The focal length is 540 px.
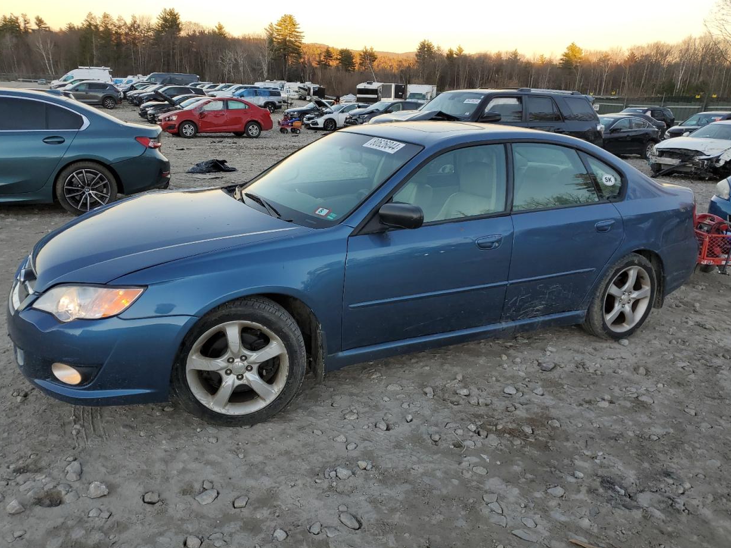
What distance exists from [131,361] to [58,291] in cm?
51

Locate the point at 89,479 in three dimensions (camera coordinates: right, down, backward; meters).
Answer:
(-1.29, 0.96, -2.52)

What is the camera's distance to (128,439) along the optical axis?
2.82 m

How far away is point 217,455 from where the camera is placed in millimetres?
2742

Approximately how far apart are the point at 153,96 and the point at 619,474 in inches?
1270

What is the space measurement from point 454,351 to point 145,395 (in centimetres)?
219

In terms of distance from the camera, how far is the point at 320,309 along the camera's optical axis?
3.01 metres

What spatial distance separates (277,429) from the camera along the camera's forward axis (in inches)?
117

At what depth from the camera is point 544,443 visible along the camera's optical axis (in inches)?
118

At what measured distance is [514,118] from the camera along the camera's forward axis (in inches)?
425

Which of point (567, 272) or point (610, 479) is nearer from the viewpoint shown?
point (610, 479)

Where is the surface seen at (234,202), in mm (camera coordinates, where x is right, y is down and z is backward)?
(-900, -494, -3689)

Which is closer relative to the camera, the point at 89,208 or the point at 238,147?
the point at 89,208

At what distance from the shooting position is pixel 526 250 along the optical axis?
3.59 metres

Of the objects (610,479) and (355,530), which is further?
(610,479)

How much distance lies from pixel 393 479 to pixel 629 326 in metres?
2.66

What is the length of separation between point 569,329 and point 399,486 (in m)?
2.52

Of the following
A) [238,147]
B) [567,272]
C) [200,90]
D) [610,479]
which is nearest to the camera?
[610,479]

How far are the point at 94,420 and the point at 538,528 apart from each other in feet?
7.67

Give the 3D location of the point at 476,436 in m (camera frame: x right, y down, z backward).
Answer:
(0.62, 0.91, -3.02)

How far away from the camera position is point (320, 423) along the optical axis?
307 centimetres

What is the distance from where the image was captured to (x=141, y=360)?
2.63m

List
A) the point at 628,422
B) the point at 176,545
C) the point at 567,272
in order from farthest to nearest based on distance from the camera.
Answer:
the point at 567,272
the point at 628,422
the point at 176,545
